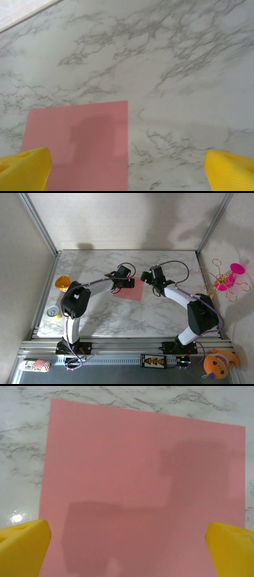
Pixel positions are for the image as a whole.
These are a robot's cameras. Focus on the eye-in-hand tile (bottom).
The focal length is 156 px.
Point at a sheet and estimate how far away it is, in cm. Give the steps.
Position in the image: (142, 489)
Edge pixels: (42, 488), (244, 488)
Size in the image = 244 - 42 = 202 px
Physical size ≈ 19.4 cm
Distance from the camera = focal length * physical size / size in the image = 156 * 19.4 / 202 = 15.0 cm
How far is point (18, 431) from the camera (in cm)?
13.0
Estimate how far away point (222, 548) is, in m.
0.079
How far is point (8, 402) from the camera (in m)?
0.130
